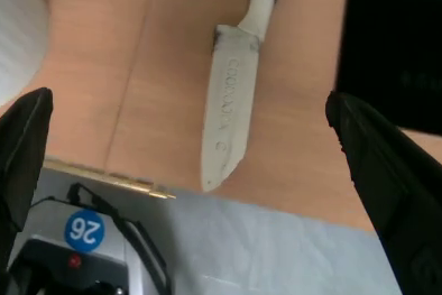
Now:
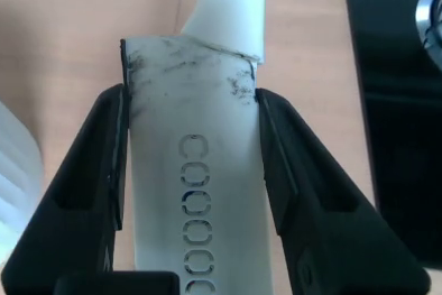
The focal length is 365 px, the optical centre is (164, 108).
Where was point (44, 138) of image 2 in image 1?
[51, 1]
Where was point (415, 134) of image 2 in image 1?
[392, 14]
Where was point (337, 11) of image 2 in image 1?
out of view
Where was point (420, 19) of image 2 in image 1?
out of view
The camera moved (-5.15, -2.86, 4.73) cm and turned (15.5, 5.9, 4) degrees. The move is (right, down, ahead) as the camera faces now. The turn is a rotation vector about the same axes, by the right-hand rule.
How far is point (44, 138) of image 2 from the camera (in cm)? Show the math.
Same point in image 1: (51, 1)
Lens distortion: small
Corrected for the turn = (51, 1) rotated by (-15.5, -5.9, -4) degrees = (10, 110)
Parallax in x = 10 − 44 = -34 px
Pixels from centre = 10 − 164 = -154 px
Depth = (focal length × move right − pixels from centre × move ahead) ÷ parallax = (365 × (-5.15) − (-154) × 4.73) ÷ (-34) = (-1879.75 − (-728.42)) ÷ (-34) = -1151.33 ÷ (-34) = 33.9 cm
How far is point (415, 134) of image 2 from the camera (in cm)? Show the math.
Same point in image 1: (392, 14)
Lens distortion: too large to triangulate
Depth by eye ≈ 32.3 cm
